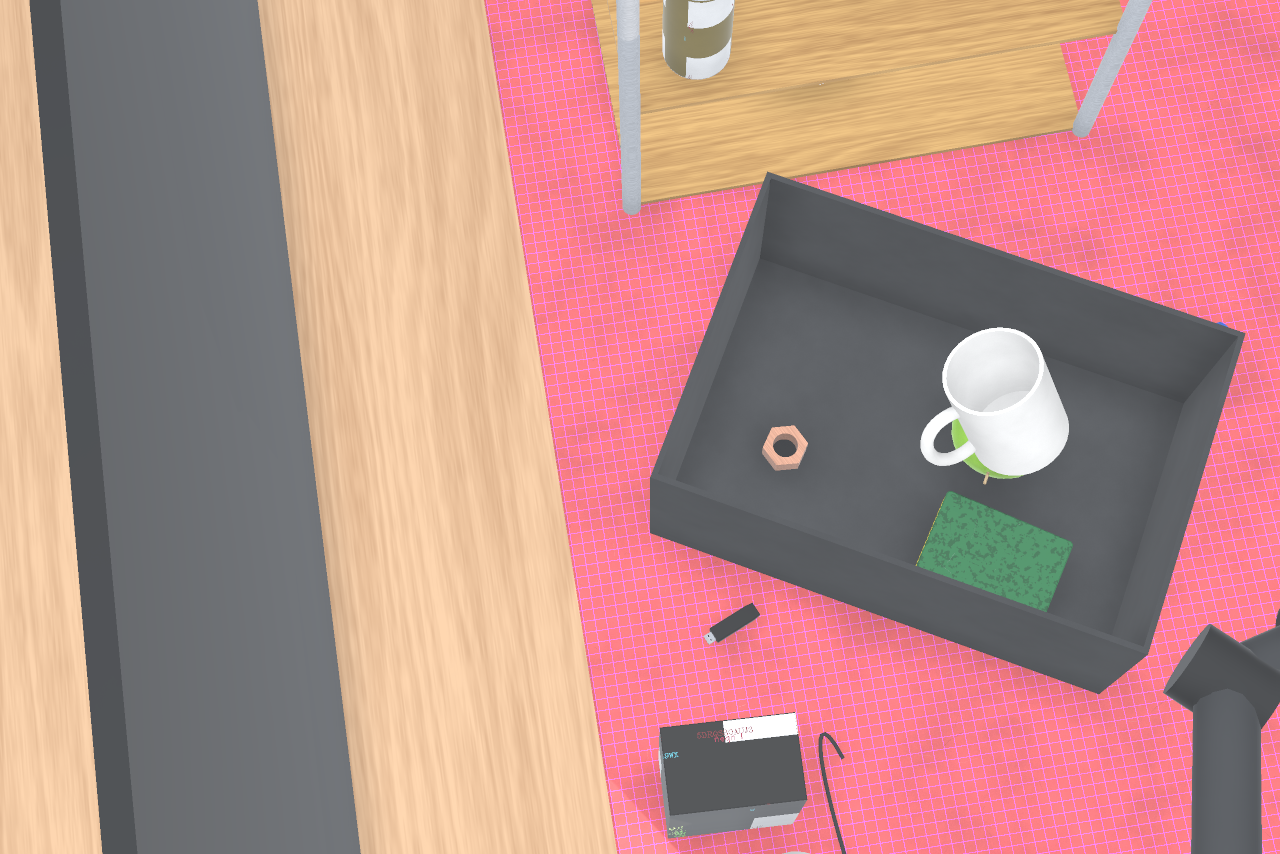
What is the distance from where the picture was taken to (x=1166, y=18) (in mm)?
1830

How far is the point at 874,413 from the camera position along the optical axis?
1.723 m

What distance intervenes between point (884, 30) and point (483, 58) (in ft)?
3.248

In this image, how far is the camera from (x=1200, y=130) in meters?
1.799

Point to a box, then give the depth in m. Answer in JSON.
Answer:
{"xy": [731, 774], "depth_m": 1.481}

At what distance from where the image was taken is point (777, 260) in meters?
1.753

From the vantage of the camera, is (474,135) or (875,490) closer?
(875,490)

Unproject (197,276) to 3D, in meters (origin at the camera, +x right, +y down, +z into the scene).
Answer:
(-0.372, -0.126, 1.753)

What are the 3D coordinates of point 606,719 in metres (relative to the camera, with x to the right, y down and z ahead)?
(-0.027, 0.232, 1.653)

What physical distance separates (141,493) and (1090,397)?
78.6 centimetres

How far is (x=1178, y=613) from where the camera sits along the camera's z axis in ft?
5.500

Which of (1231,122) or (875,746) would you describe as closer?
(875,746)

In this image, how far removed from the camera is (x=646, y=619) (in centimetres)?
167.7

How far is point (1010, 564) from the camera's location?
1.657 meters

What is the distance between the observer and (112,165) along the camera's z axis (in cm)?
145.4

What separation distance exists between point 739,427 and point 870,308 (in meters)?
0.152

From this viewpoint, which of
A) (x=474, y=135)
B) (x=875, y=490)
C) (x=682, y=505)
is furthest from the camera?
(x=474, y=135)

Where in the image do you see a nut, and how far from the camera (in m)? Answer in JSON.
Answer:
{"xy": [787, 435], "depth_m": 1.706}

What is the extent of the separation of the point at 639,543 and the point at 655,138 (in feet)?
1.169
